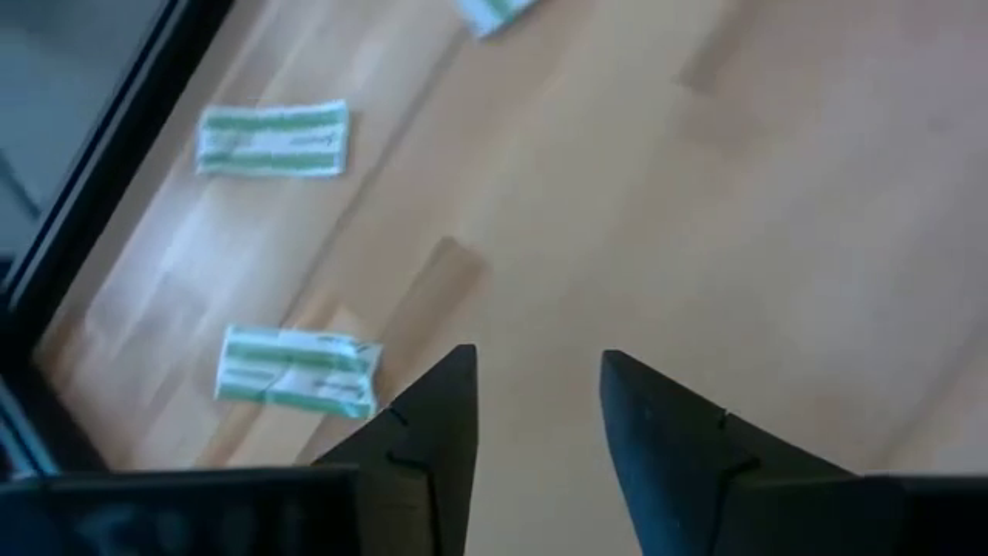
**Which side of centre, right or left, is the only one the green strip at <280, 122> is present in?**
left

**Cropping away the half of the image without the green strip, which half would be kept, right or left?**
left

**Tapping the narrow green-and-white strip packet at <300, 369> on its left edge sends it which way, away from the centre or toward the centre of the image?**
toward the centre

